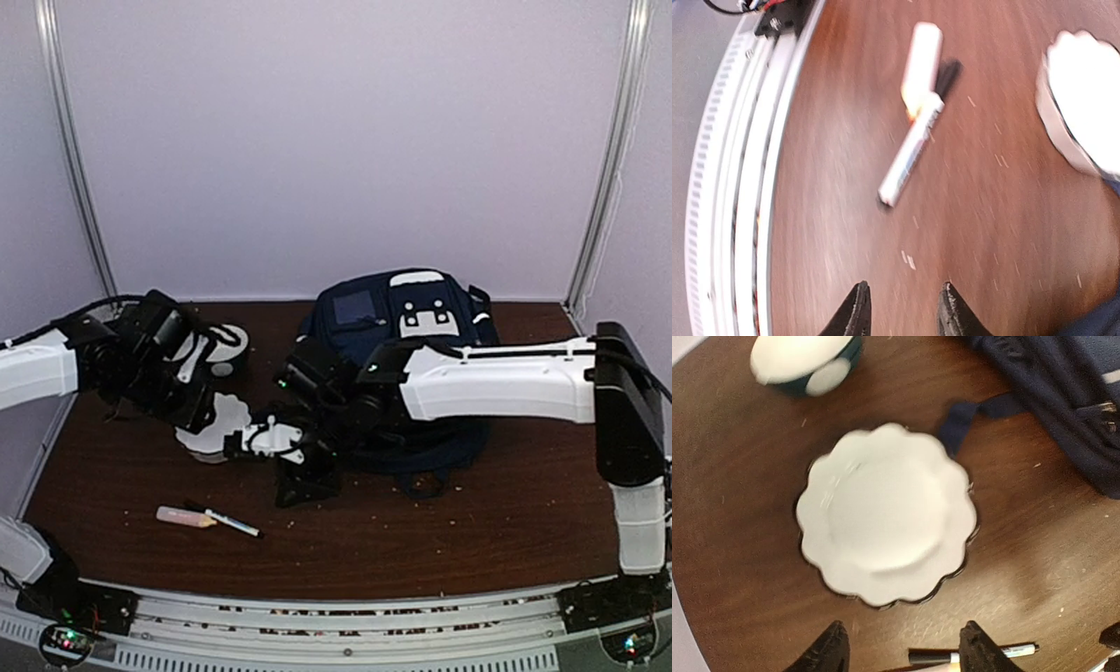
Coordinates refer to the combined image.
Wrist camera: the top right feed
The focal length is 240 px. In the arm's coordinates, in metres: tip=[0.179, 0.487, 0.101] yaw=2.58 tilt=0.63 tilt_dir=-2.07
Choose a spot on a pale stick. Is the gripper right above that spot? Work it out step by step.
Pale stick: pixel (920, 59)
Going straight down, the gripper lands at: (908, 260)
Gap right in the picture ≈ 0.016 m
Gap up in the picture ≈ 0.168 m
Picture right, in the arm's axes = (cos(yaw), sin(yaw)) = (cos(2.58), sin(2.58)) = (-0.846, 0.533)
Picture up, in the arm's axes = (-sin(yaw), cos(yaw)) = (-0.533, -0.846)
Move = gap right · picture right + gap up · picture up = 0.016 · (-0.846, 0.533) + 0.168 · (-0.533, -0.846) = (-0.103, -0.134) m
Goal = tip + move = (0.179, 0.487) + (-0.103, -0.134) = (0.076, 0.353) m
Distance to move = √((-0.103)² + (-0.134)²) = 0.169 m
Lined up (within 0.02 m)? 0.169 ≥ 0.02, so no
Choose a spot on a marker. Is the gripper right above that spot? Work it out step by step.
Marker: pixel (909, 155)
Going straight down, the gripper lands at: (908, 260)
Gap right in the picture ≈ 0.003 m
Gap up in the picture ≈ 0.082 m
Picture right, in the arm's axes = (cos(yaw), sin(yaw)) = (cos(2.58), sin(2.58)) = (-0.846, 0.533)
Picture up, in the arm's axes = (-sin(yaw), cos(yaw)) = (-0.533, -0.846)
Move = gap right · picture right + gap up · picture up = 0.003 · (-0.846, 0.533) + 0.082 · (-0.533, -0.846) = (-0.046, -0.068) m
Goal = tip + move = (0.179, 0.487) + (-0.046, -0.068) = (0.133, 0.419) m
Distance to move = √((-0.046)² + (-0.068)²) = 0.082 m
Lined up (within 0.02 m)? 0.082 ≥ 0.02, so no
